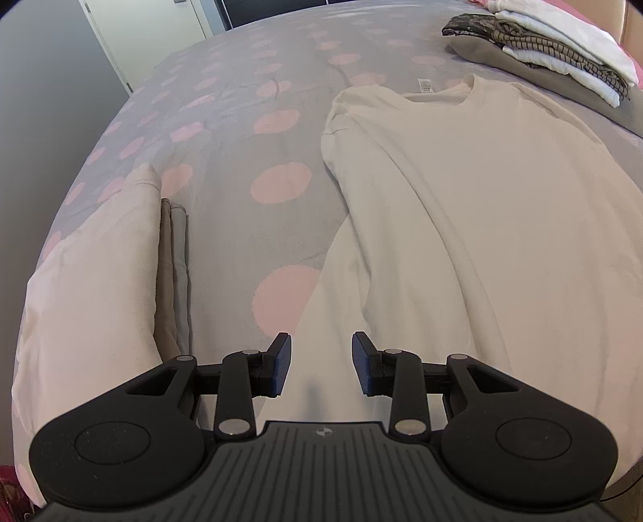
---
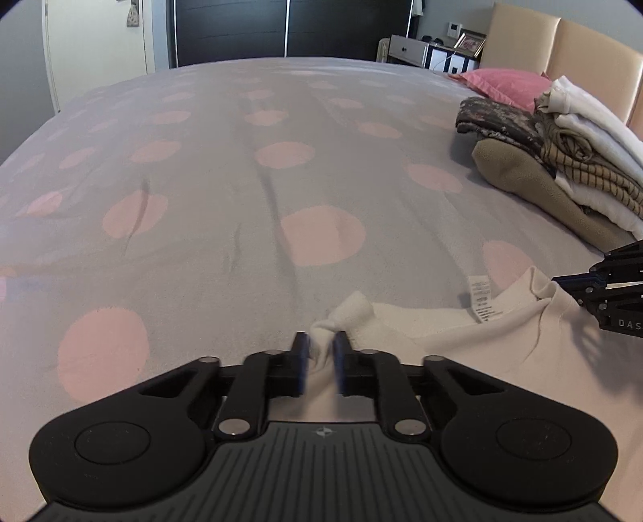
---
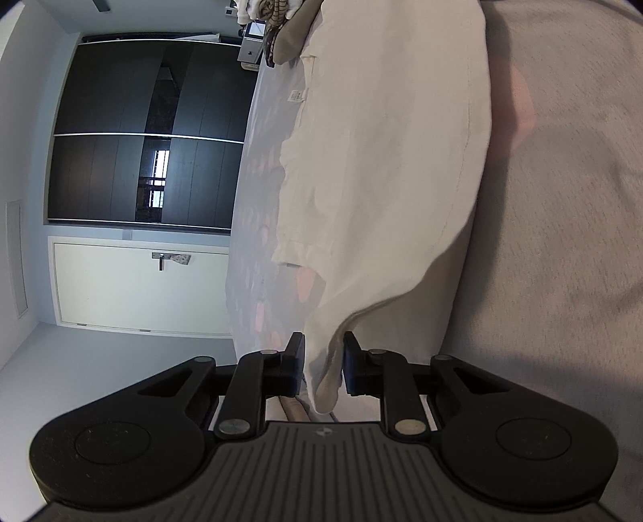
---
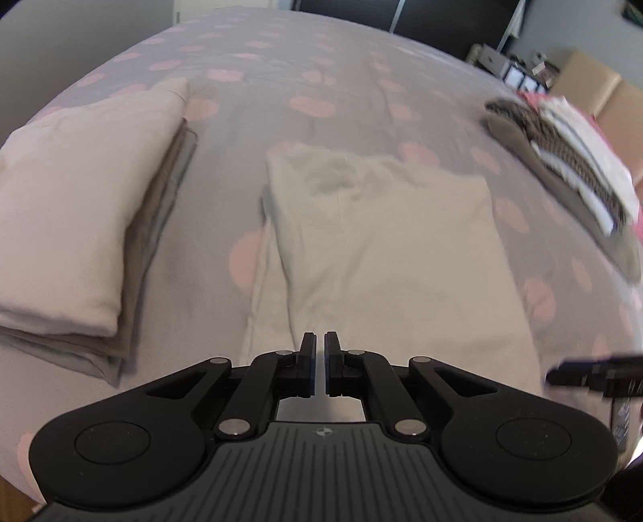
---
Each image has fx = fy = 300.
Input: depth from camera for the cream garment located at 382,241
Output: 26.0 centimeters
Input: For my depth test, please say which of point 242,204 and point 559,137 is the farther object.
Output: point 559,137
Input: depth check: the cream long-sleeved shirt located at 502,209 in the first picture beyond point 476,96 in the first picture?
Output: no
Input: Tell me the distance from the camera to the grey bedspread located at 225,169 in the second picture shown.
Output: 30.8 centimeters
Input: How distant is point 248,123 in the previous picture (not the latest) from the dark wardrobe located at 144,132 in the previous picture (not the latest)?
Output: 146.1 centimeters
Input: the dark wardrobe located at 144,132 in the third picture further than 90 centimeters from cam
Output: yes
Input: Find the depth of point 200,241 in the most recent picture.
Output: 25.1 centimeters
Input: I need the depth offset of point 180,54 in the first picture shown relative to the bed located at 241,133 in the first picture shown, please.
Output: 60.6 centimeters
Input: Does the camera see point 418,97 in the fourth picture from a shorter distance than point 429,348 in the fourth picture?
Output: no
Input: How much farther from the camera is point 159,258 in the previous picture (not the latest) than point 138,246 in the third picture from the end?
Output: 216.5 centimeters
